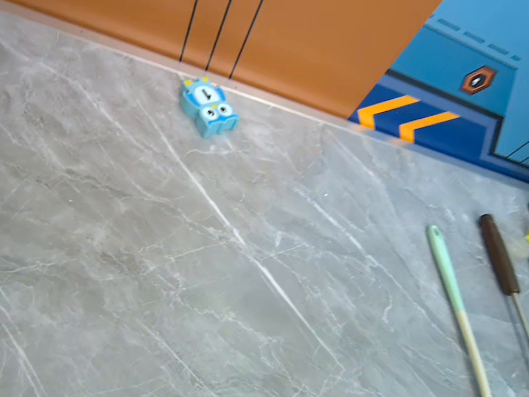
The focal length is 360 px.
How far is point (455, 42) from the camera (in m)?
0.478
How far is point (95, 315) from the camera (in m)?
0.294
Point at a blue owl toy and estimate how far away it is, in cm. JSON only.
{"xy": [202, 100], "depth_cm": 43.0}
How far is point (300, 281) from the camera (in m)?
0.384
